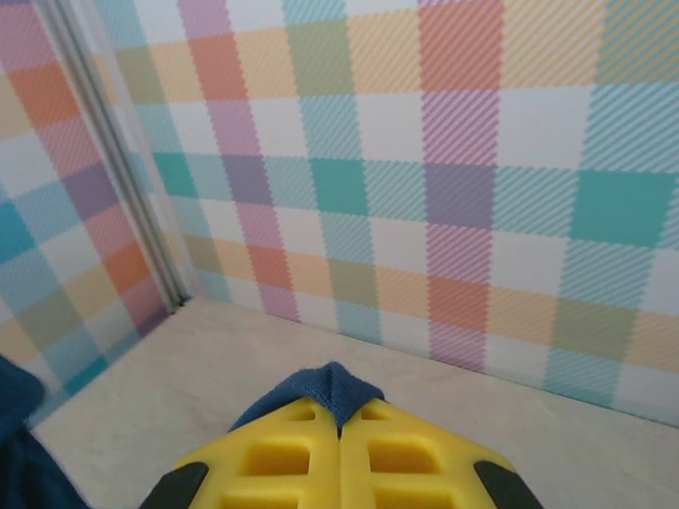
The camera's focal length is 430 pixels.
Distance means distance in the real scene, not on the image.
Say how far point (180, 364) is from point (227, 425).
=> around 0.188 meters
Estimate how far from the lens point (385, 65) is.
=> around 0.503 meters
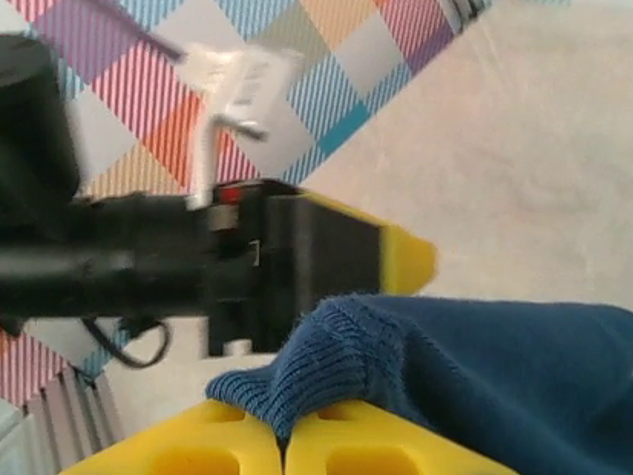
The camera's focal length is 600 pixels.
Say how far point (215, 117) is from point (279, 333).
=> around 0.091 meters
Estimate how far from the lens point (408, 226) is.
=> around 0.615 meters
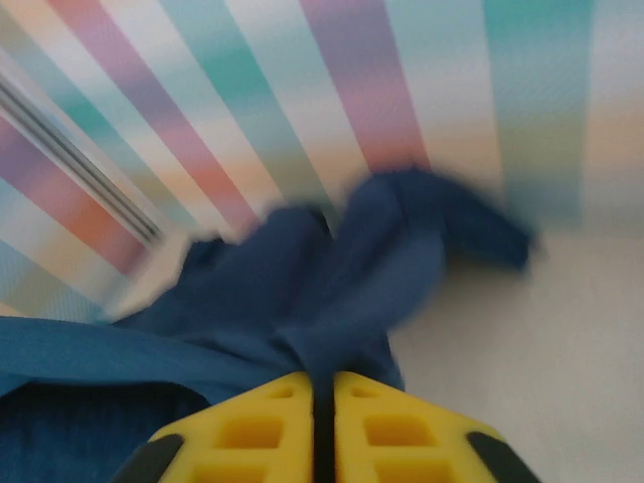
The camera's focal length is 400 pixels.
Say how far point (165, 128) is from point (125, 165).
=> around 0.185 meters
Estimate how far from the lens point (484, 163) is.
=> around 0.501 meters
